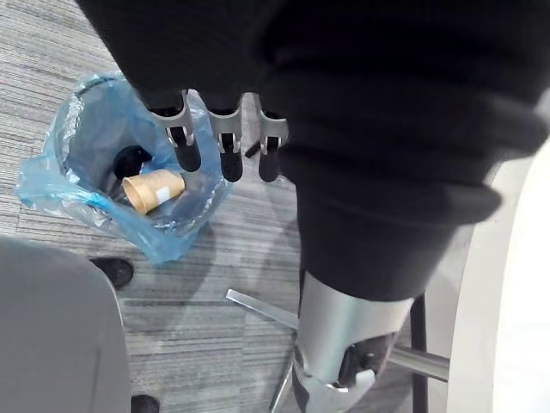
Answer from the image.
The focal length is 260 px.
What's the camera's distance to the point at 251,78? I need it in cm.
7.0 cm.
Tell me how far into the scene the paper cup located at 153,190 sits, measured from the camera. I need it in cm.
53.2 cm.
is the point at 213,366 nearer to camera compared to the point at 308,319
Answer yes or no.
No.
